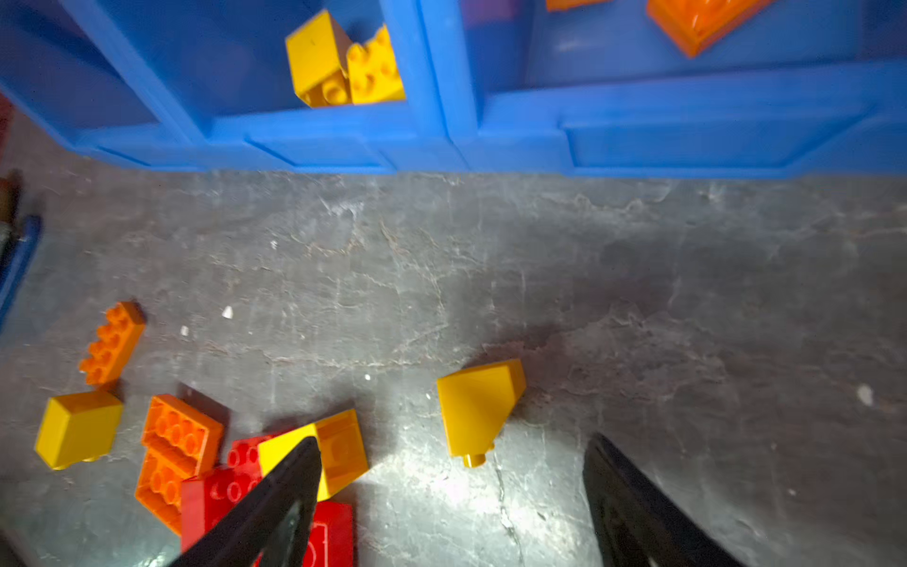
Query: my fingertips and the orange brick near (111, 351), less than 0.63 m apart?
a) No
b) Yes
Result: b
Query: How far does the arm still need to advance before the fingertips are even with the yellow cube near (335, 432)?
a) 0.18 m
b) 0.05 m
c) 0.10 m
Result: b
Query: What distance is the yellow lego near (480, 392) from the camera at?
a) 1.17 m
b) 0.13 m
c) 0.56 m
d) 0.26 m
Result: b
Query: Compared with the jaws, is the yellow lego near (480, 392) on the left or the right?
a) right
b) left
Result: a
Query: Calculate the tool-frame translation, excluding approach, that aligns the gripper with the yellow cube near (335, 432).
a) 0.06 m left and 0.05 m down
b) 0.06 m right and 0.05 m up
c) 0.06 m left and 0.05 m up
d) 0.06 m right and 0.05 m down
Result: a
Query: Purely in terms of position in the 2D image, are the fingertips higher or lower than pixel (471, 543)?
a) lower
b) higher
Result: b
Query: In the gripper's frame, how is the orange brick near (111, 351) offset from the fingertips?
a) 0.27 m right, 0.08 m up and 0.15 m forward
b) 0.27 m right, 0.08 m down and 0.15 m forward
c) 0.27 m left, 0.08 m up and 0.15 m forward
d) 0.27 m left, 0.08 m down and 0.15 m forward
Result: d
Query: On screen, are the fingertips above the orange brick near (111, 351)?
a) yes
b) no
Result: b
